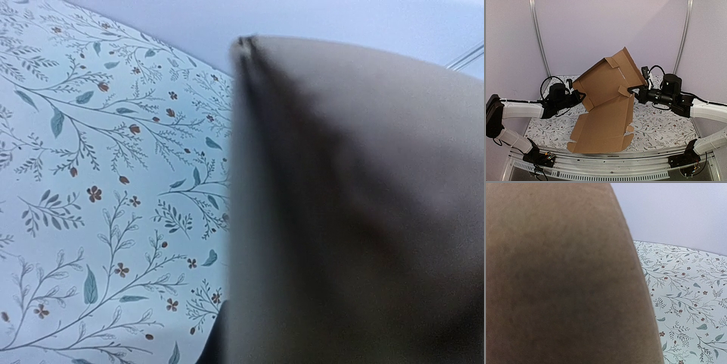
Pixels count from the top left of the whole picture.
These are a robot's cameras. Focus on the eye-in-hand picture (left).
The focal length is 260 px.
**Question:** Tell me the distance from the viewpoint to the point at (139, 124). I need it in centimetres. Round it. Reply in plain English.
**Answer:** From the lens, the point at (139, 124) is about 31cm away.

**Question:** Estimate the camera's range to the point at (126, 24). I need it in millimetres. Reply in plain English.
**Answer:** The camera sees the point at (126, 24) at a depth of 376mm.

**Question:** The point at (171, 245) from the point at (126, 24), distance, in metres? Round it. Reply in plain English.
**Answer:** As the crow flies, the point at (171, 245) to the point at (126, 24) is 0.39m.

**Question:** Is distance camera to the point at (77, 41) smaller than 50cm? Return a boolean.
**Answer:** True

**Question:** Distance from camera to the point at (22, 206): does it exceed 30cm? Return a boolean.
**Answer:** False

